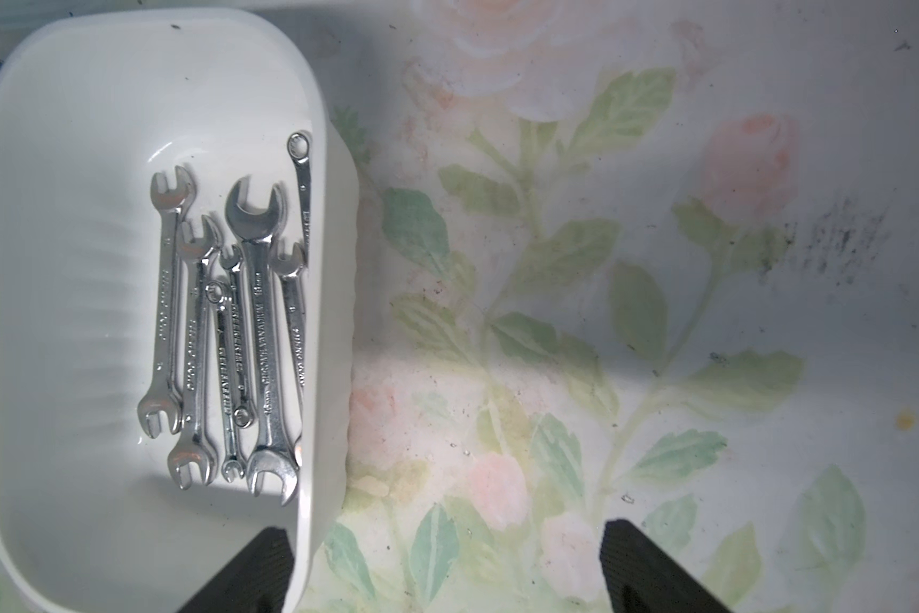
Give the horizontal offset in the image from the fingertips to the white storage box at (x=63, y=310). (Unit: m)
0.187 m to the left, roughly.
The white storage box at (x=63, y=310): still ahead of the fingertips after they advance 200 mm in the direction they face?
No
